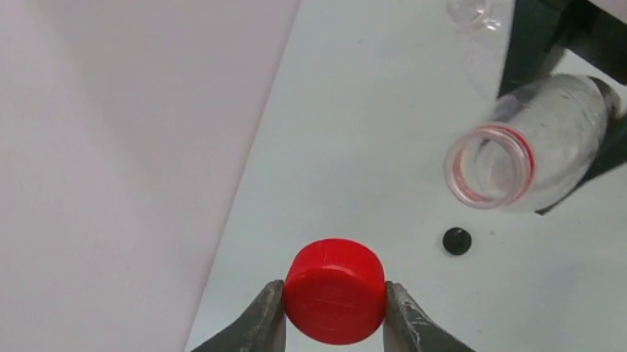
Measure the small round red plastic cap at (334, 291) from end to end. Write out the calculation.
Real span ≈ 3.2 cm
Edge pixels: (334, 239), (334, 344)
Span in the image = 344 − 239 = 105 px
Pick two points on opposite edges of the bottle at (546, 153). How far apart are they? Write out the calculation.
Real span ≈ 5.2 cm
Edge pixels: (496, 105), (576, 183)
Span in the image = √((576 − 496)² + (183 − 105)²) = 112 px
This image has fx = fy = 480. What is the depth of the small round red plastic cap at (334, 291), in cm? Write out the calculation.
Distance from the camera = focal length × real span / span in the image = 480 × 3.2 / 105 = 14.6 cm
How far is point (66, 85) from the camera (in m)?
0.599
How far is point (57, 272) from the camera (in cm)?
61.3
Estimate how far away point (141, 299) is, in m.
0.702
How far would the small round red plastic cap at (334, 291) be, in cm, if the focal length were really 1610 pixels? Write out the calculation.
Distance from the camera = focal length × real span / span in the image = 1610 × 3.2 / 105 = 49.1 cm
